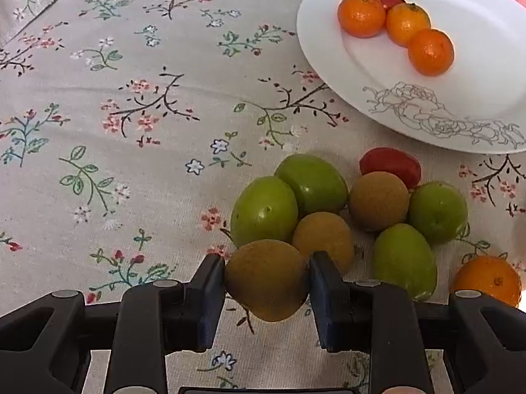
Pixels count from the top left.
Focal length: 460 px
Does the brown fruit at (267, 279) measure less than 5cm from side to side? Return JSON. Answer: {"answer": true}
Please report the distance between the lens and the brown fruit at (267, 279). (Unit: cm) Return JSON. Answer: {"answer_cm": 13.7}
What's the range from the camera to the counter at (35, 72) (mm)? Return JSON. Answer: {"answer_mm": 270}
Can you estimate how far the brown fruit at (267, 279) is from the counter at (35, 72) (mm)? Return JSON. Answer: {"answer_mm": 222}
